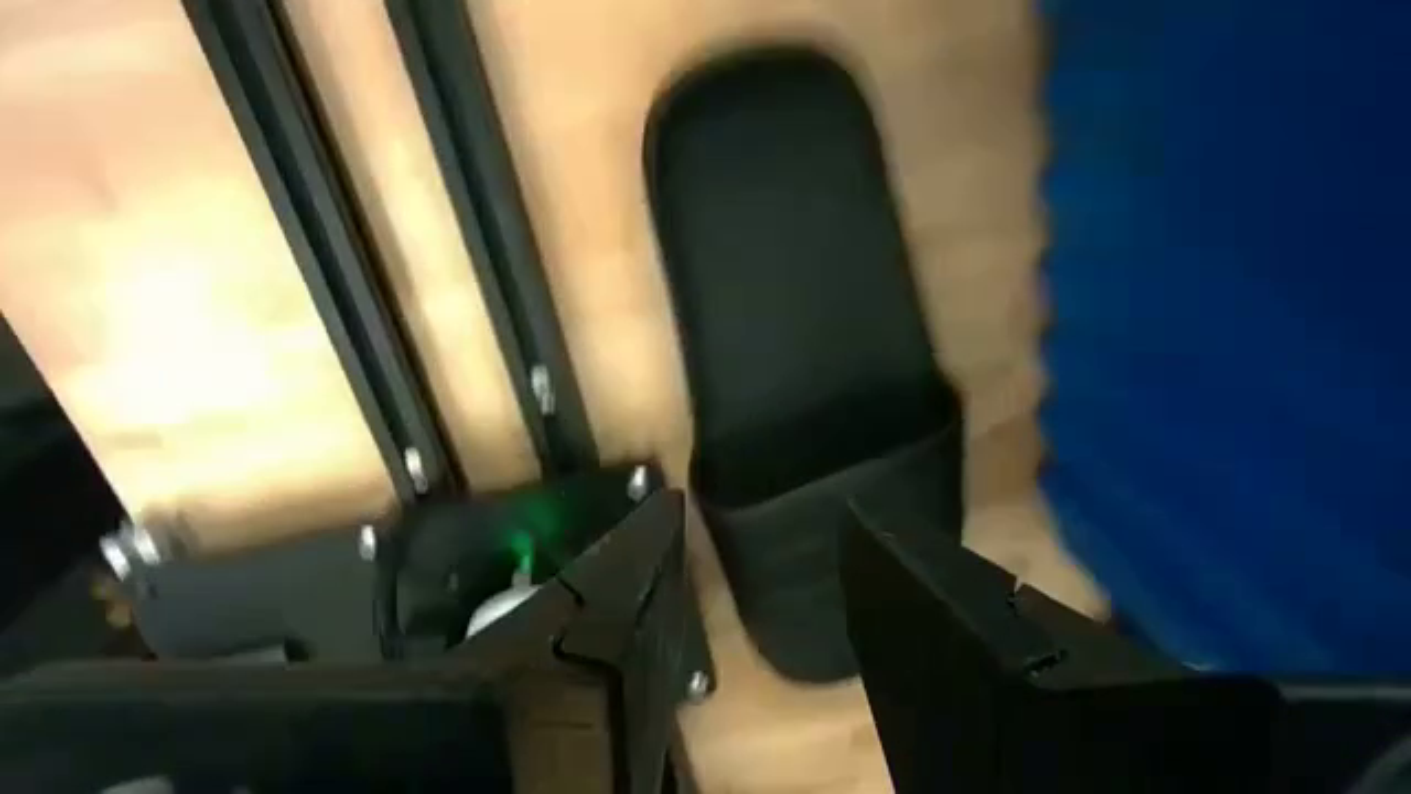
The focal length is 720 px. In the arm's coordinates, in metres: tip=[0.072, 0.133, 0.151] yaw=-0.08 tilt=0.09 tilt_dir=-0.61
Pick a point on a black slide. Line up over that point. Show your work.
Black slide: at (825, 404)
Spot straight below the gripper: (707, 297)
Error right in the image ≈ 0.042 m
Error up in the image ≈ -0.041 m
Image right, in the arm's axes = (cos(yaw), sin(yaw)) = (cos(-0.08), sin(-0.08)) = (0.997, -0.080)
Image up, in the arm's axes = (-sin(yaw), cos(yaw)) = (0.080, 0.997)
Move = error right × image right + error up × image up = 0.042 × (0.997, -0.080) + (-0.041) × (0.080, 0.997) = (0.039, -0.044) m
Target = tip + move = (0.072, 0.133) + (0.039, -0.044) = (0.111, 0.089) m
Distance to move = √(0.039² + (-0.044)²) = 0.059 m
Lined up before moving (within 0.02 m)? 0.059 ≥ 0.02, so no
